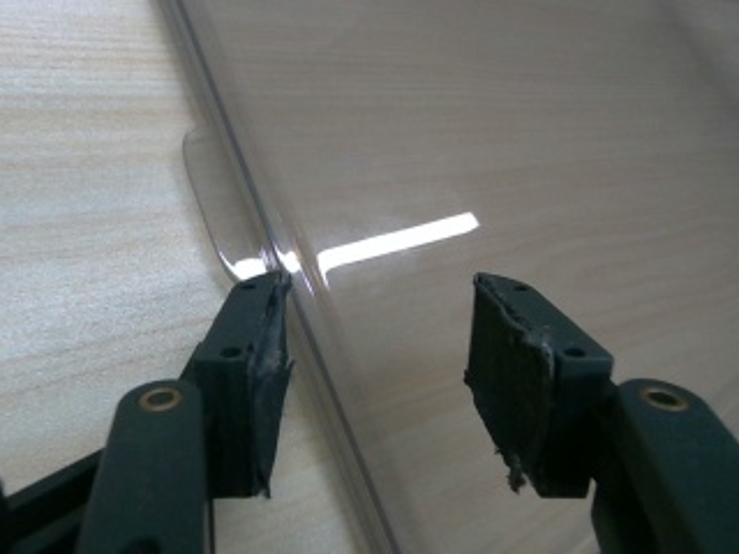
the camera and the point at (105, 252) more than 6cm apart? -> Yep.
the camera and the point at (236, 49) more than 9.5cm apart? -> Yep.
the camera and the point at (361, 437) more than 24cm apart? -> Nope.
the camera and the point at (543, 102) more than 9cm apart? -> Yep.
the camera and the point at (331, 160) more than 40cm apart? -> Nope.
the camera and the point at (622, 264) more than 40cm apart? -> Nope.
